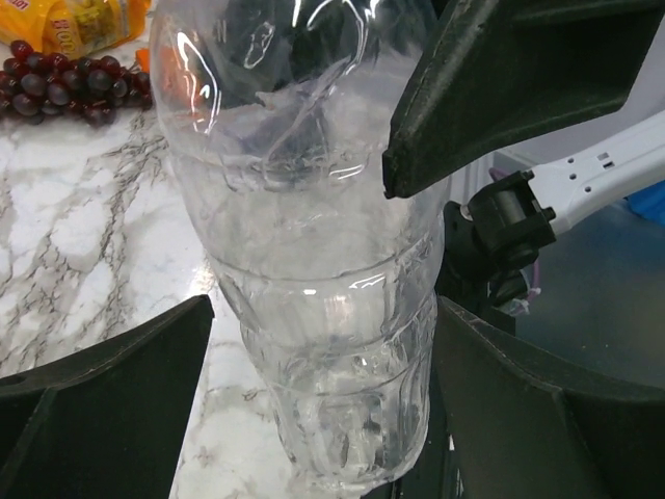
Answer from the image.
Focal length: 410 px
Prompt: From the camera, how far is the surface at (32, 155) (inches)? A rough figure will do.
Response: Somewhere near 16 inches.

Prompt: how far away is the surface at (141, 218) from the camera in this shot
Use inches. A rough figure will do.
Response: Close to 16 inches.

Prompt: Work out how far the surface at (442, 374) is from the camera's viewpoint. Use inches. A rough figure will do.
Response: It's 5 inches away.

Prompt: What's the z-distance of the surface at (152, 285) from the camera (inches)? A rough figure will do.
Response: Close to 15 inches.

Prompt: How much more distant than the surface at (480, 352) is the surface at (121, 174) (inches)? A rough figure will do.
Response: Approximately 13 inches.

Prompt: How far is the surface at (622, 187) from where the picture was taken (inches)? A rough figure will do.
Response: Depth: 15 inches.

